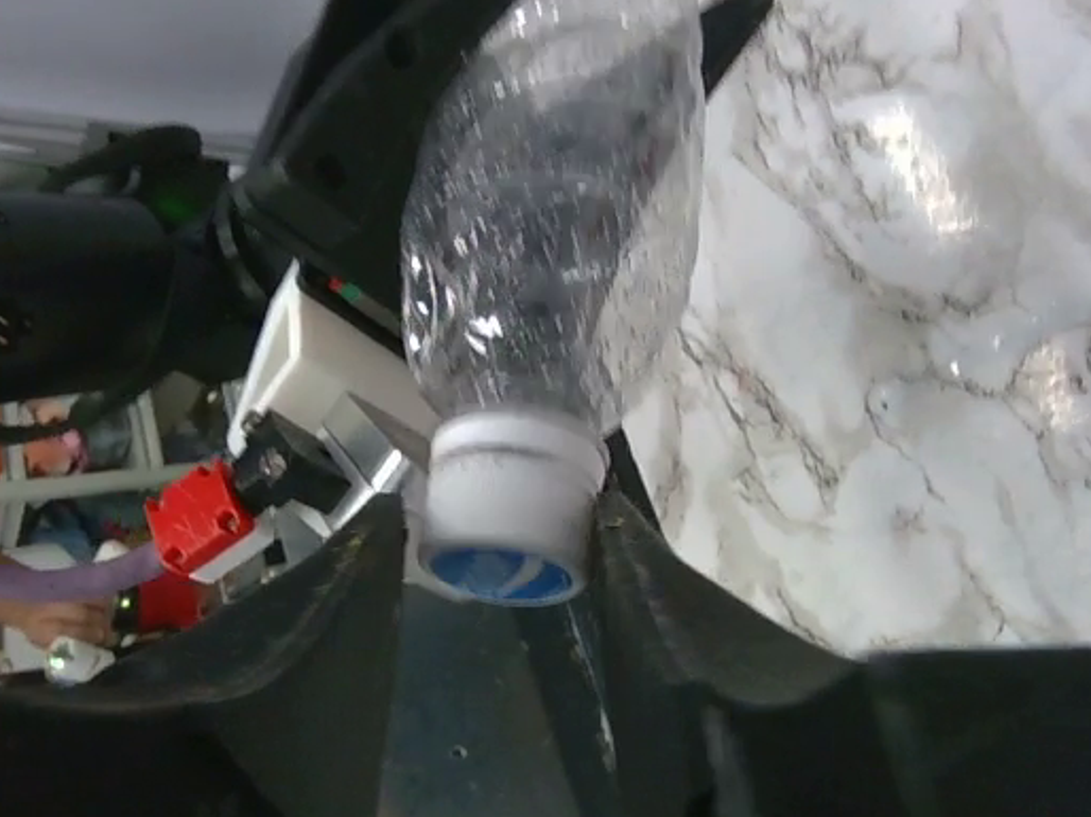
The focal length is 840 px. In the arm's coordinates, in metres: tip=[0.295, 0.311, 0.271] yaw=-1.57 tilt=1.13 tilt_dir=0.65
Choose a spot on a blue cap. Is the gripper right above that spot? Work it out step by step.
Blue cap: pixel (504, 569)
Going straight down, the gripper lands at: (500, 509)
Error right in the picture ≈ 0.010 m
Error up in the picture ≈ -0.007 m
Picture right, in the arm's axes = (cos(yaw), sin(yaw)) = (cos(-1.57), sin(-1.57)) = (0.001, -1.000)
Picture up, in the arm's axes = (-sin(yaw), cos(yaw)) = (1.000, 0.001)
Move = error right × picture right + error up × picture up = 0.010 × (0.001, -1.000) + (-0.007) × (1.000, 0.001) = (-0.007, -0.010) m
Goal = tip + move = (0.295, 0.311) + (-0.007, -0.010) = (0.288, 0.301) m
Distance to move = √((-0.007)² + (-0.010)²) = 0.012 m
Lined up (within 0.02 m)? 0.012 < 0.02, so yes
